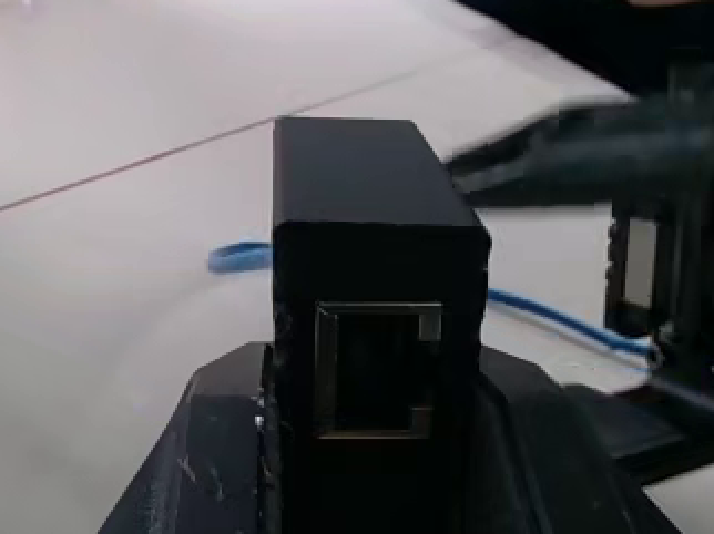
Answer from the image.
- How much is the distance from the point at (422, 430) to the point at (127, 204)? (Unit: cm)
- Approximately 28.7 cm
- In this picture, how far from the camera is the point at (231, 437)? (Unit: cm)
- Approximately 7.4 cm
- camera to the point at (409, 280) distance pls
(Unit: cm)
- Approximately 8.2 cm
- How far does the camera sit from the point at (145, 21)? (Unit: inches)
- Approximately 19.7 in
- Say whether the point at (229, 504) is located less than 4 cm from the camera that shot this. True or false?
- False
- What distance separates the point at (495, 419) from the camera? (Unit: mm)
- Approximately 80 mm
